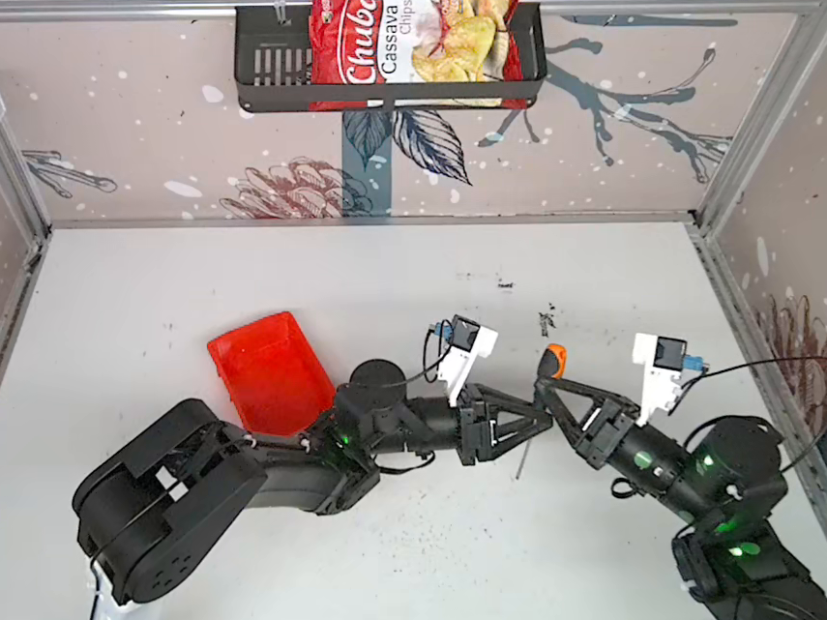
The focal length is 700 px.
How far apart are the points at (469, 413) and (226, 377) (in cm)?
38.6
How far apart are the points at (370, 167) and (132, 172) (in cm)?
40.7
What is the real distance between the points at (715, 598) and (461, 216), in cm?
76.9
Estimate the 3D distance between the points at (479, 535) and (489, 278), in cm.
43.2
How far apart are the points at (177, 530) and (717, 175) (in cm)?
109.9
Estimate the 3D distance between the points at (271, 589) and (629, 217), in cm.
88.5
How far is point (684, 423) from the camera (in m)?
0.98
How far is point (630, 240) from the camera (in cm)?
121.0
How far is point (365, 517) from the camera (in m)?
0.90
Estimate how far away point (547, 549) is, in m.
0.87
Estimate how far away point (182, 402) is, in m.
0.55
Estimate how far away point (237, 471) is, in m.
0.51
